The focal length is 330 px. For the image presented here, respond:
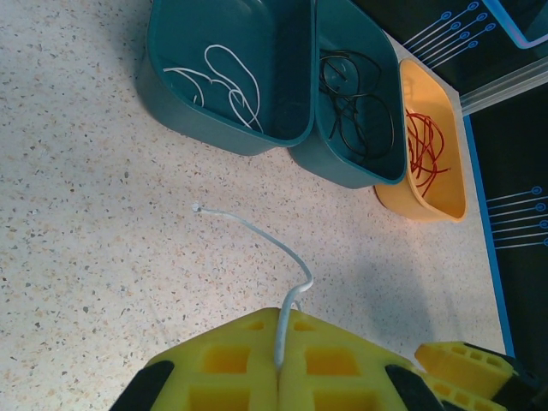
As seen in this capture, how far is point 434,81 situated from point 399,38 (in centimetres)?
16.7

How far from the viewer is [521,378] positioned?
23.2cm

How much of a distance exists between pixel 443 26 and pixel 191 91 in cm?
55.3

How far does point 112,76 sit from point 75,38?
0.038m

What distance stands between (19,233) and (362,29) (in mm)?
468

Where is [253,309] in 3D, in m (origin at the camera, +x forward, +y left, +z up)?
(0.312, 0.020, -0.098)

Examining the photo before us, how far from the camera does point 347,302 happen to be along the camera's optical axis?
39.2 cm

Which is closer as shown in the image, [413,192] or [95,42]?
[95,42]

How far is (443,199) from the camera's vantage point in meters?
0.533

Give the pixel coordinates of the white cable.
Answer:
(270,238)

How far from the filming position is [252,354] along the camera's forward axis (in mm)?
68

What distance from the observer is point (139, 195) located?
27.2 cm

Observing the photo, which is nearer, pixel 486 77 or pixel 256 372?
pixel 256 372

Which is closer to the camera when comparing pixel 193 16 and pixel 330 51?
pixel 193 16

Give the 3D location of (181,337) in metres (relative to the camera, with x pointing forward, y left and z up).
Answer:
(0.266, 0.074, -0.106)

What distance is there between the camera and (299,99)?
34.5 cm

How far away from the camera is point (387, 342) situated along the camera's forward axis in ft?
1.377

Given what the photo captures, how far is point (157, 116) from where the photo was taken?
28.1 cm
